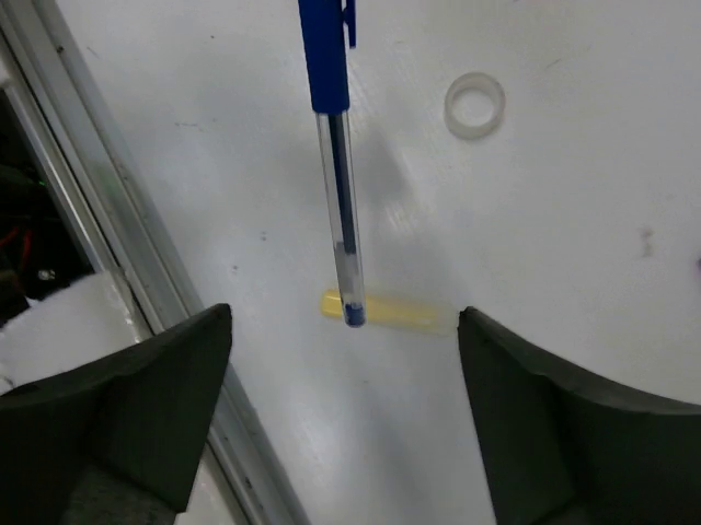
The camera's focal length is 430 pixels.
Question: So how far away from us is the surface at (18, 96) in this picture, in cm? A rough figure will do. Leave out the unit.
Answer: 41

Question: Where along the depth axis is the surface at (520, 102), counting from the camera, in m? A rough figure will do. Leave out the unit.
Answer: 0.37

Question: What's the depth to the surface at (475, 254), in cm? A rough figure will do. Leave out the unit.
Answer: 38

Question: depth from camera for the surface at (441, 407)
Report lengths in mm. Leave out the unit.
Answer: 390

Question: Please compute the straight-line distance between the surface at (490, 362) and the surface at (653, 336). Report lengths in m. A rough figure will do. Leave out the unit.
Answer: 0.34

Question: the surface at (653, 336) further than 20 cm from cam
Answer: Yes.

